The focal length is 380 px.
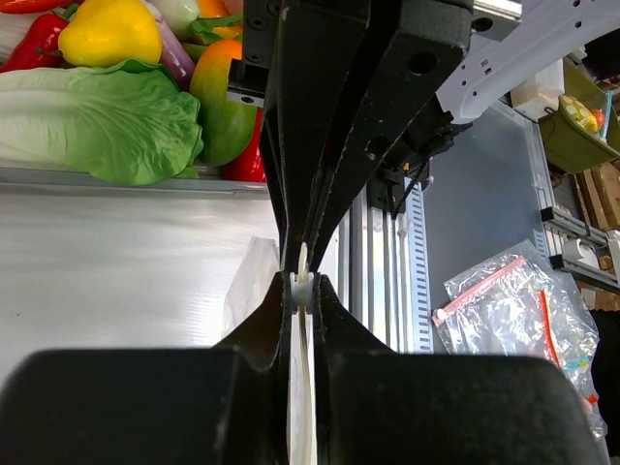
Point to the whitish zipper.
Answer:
(301, 387)

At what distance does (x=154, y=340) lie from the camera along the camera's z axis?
1.174 ft

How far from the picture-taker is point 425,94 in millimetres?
112

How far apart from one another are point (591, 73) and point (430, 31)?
1628mm

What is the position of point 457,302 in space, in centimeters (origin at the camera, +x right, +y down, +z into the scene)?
(23.0, 10.5, 59.1)

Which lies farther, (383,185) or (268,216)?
(383,185)

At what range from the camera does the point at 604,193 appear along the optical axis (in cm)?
256.7

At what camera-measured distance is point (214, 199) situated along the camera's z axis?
43.1cm

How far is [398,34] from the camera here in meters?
0.095

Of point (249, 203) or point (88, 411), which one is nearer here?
point (88, 411)

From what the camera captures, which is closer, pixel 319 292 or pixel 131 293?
pixel 319 292

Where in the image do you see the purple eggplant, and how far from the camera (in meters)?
(176, 56), 0.384 meters

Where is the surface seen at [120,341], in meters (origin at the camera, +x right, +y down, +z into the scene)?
(-0.174, 0.096, 0.342)

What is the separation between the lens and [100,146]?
0.945ft

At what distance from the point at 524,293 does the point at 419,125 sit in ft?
1.262

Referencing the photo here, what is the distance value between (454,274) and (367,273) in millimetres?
185

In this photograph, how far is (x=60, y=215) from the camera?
34.5 cm

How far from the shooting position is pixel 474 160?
2.482ft

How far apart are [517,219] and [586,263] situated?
8.25 inches
